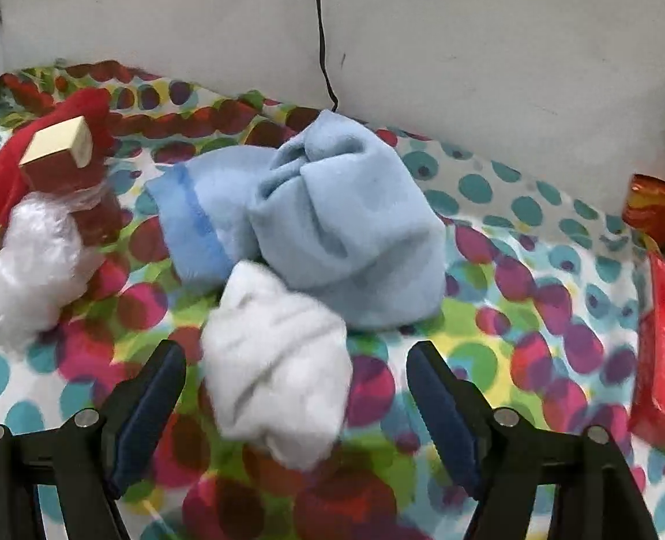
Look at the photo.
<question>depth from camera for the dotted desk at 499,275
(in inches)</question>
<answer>Approximately 6.6 inches.</answer>
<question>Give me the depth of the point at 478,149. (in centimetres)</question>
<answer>Looks like 22.2 centimetres.</answer>
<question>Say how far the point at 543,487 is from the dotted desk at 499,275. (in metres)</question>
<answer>0.106 metres</answer>
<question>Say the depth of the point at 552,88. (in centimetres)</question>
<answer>Roughly 17.3 centimetres from the viewpoint.</answer>
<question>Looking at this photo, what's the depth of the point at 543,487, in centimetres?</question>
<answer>The point at 543,487 sits about 10.8 centimetres away.</answer>
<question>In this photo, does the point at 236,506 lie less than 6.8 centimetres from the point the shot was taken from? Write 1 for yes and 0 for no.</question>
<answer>0</answer>
